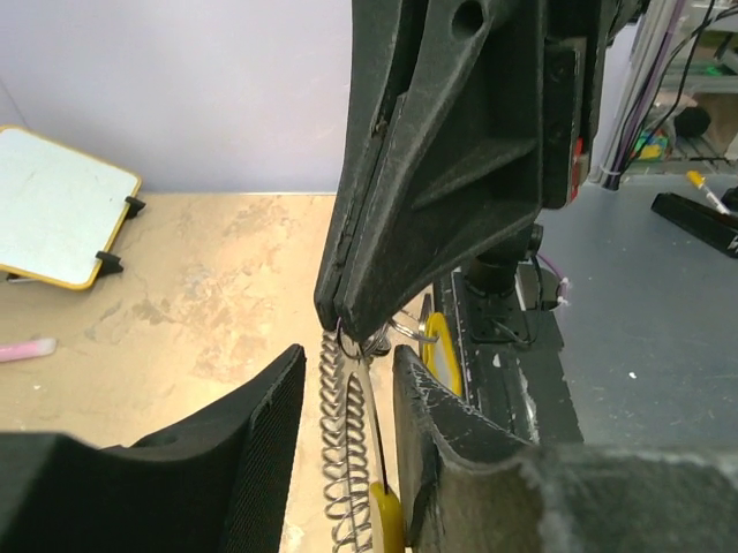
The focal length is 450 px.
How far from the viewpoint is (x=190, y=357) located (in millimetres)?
553

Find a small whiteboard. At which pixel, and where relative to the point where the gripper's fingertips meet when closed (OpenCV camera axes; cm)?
(58,207), offset (-46.7, -13.4, 51.8)

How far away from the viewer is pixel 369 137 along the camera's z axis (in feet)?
0.38

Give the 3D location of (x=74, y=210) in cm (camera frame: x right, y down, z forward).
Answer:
(-46.0, -10.7, 67.9)

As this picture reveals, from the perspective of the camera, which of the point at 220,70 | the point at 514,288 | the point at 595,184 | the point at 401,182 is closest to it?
the point at 401,182

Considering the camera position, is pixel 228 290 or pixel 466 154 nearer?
pixel 466 154

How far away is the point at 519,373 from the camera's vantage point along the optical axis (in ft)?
1.71

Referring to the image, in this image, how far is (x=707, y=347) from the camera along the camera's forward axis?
539mm

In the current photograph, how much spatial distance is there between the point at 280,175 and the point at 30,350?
0.48 meters

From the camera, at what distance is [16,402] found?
0.51m

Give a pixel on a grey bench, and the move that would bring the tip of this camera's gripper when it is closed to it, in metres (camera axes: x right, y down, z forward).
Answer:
(657,347), offset (0.354, 0.057, 0.394)

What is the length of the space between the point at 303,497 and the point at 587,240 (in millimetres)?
546

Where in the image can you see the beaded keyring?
(336, 462)

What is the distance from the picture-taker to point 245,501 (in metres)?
0.08

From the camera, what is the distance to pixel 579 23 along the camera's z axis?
0.12 meters

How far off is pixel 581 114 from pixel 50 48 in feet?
2.85

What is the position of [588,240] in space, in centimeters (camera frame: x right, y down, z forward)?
(33.0, -6.2, 68.9)

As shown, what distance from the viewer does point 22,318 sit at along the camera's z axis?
0.60 metres

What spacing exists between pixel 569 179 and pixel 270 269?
57.0 cm

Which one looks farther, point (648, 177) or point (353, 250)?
point (648, 177)
